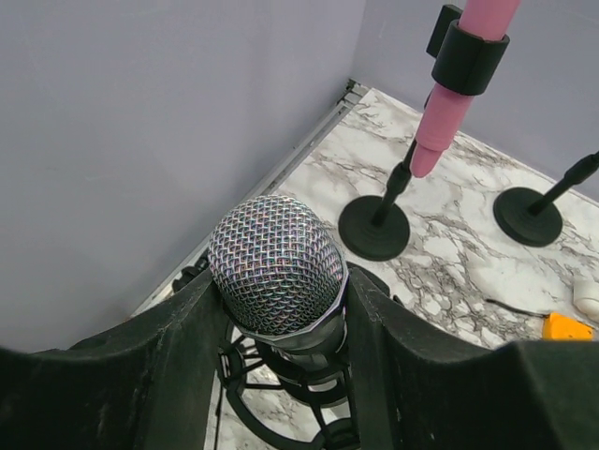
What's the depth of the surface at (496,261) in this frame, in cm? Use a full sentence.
Looking through the camera, the surface at (496,261) is about 55.8 centimeters away.
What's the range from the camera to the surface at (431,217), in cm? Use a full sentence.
The depth of the surface at (431,217) is 58.7 centimeters.
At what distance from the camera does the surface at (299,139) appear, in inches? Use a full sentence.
From the viewpoint of this photo, the surface at (299,139) is 26.8 inches away.
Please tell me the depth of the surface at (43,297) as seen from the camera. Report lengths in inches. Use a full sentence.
The distance from the camera to the surface at (43,297) is 13.6 inches.
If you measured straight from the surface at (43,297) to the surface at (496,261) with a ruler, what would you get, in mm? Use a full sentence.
The straight-line distance between the surface at (43,297) and the surface at (496,261) is 585 millimeters.
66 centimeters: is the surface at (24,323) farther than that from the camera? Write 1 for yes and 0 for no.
0
